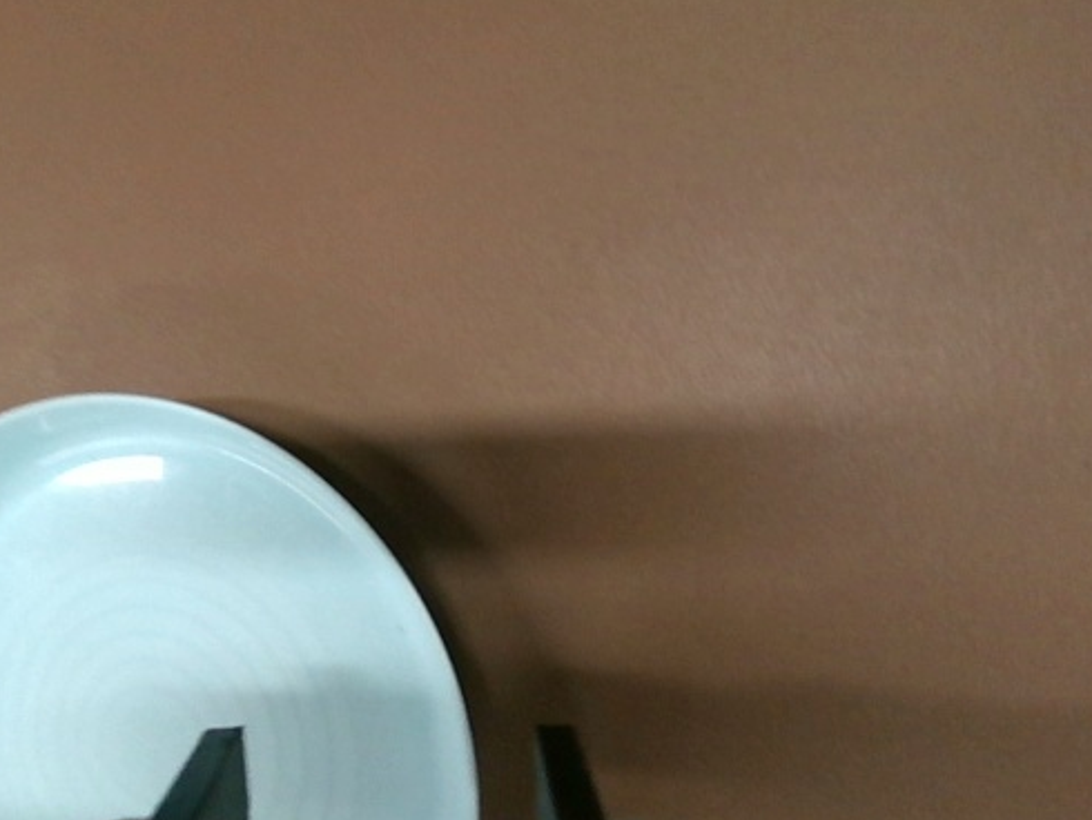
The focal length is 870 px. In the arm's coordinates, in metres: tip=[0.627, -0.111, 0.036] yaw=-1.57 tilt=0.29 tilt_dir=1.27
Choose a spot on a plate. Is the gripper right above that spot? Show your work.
Plate: pixel (128, 674)
Going straight down, the gripper lands at: (447, 697)
Offset right in the picture ≈ -0.091 m
Offset up in the picture ≈ -0.002 m
Picture right, in the arm's axes = (cos(yaw), sin(yaw)) = (cos(-1.57), sin(-1.57)) = (0.001, -1.000)
Picture up, in the arm's axes = (-sin(yaw), cos(yaw)) = (1.000, 0.001)
Move = offset right * picture right + offset up * picture up = -0.091 * (0.001, -1.000) + (-0.002) * (1.000, 0.001) = (-0.002, 0.091) m
Target = tip + move = (0.627, -0.111) + (-0.002, 0.091) = (0.625, -0.020) m
Distance to move = sqrt((-0.002)^2 + 0.091^2) = 0.091 m
Lined up (within 0.02 m)? 0.091 >= 0.02, so no
